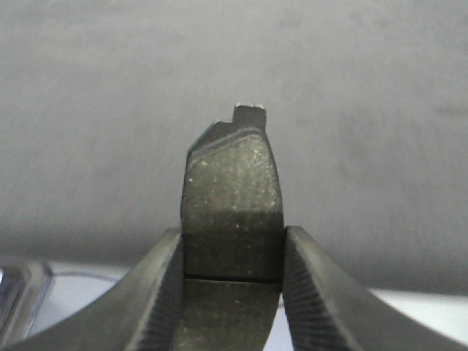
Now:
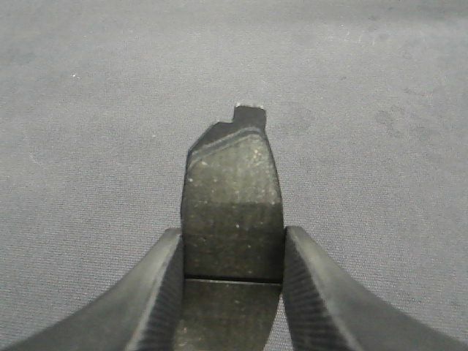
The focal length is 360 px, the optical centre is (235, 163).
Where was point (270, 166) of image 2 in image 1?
moved
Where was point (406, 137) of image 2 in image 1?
[368, 25]
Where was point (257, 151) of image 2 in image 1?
moved
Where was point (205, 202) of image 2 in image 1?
moved
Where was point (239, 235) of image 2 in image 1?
moved
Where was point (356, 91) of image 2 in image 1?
[333, 0]
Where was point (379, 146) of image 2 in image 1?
[348, 31]
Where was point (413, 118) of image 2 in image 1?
[374, 14]
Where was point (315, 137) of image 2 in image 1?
[302, 28]
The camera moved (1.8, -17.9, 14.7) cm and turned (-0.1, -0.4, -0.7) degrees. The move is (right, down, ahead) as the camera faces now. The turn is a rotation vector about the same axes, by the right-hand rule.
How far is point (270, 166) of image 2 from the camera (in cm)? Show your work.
Same point in image 1: it moved, so can't triangulate
Depth by eye ≈ 12.5 cm
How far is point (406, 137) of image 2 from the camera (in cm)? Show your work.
Same point in image 1: (368, 25)
Lens distortion: small
Corrected for the turn = (368, 25) rotated by (0.1, 0.4, 0.7) degrees = (373, 26)
Parallax in y = 26 − 137 = -111 px
Pixels from centre = 26 − 163 = -137 px
Depth = (focal length × move down − pixels from centre × move ahead) ÷ parallax = (360 × (-17.9) − (-137) × 14.7) ÷ (-111) = (-6444 − (-2013.9)) ÷ (-111) = -4430.1 ÷ (-111) = 39.9 cm
